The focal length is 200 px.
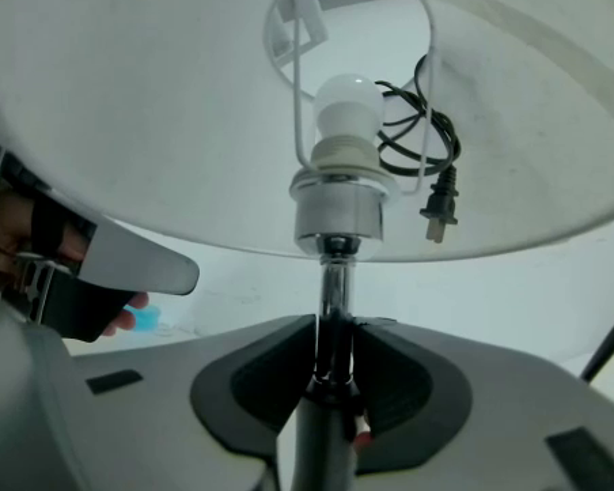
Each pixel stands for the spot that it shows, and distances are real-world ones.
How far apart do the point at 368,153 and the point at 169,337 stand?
2.030 ft

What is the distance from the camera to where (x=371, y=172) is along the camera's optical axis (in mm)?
94

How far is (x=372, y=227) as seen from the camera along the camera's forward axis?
0.316ft

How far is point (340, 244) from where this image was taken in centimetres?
9.8

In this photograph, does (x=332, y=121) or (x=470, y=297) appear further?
(x=470, y=297)

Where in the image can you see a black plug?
(442,211)

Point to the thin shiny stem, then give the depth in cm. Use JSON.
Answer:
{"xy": [328, 286], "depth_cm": 10.2}

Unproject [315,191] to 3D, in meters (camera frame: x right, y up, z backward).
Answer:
(0.004, 0.027, -0.098)

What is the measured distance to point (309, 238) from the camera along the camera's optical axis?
0.330 ft

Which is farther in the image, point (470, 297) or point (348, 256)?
point (470, 297)

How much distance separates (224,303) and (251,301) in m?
0.086

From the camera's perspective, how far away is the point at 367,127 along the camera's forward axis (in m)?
0.101

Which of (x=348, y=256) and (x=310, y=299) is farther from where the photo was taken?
(x=310, y=299)

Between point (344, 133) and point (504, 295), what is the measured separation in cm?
42.3

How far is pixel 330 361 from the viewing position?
9.9cm

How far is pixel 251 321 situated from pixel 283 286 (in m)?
0.117

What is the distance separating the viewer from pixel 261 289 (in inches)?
18.98

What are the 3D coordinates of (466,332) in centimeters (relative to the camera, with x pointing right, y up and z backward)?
(28.6, -17.1, -30.4)

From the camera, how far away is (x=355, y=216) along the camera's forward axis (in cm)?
9.5
